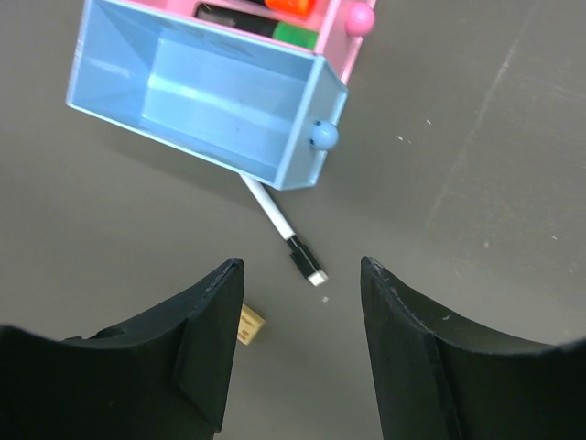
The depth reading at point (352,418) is 27cm.
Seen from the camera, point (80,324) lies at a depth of 34cm.
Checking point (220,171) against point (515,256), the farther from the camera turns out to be point (220,171).
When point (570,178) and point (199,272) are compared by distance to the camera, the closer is point (570,178).
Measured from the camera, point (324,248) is 27cm away.
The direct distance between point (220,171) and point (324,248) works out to 11cm.
